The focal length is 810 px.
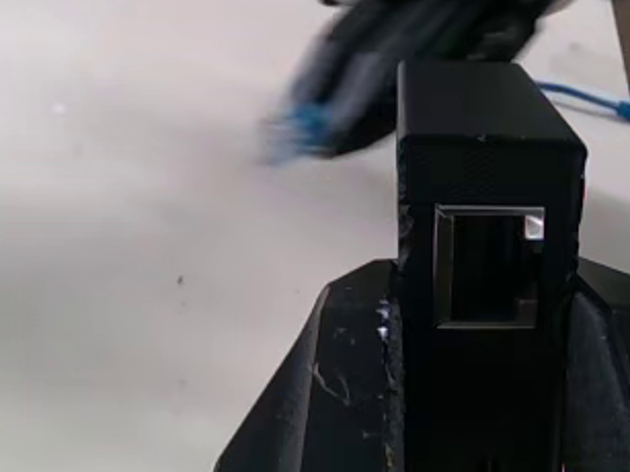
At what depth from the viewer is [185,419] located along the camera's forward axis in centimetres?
24.8

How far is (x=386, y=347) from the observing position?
7.6 cm

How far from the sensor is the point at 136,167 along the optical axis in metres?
0.325

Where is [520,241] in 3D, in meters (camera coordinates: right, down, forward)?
(0.022, 0.001, 0.084)

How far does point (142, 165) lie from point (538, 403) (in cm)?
26.1

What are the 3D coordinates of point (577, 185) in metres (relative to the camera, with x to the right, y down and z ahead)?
(0.028, -0.005, 0.083)

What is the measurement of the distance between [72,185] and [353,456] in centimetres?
26.4

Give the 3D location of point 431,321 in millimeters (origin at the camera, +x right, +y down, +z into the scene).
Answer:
(13, 9, 86)

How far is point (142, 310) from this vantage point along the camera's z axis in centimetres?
27.4

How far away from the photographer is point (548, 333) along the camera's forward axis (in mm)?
85

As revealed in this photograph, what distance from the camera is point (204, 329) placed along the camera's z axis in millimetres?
274

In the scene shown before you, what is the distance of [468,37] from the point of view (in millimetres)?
252

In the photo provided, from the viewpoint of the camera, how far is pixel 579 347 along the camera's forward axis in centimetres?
8.2

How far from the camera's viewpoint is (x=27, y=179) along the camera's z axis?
0.306 meters
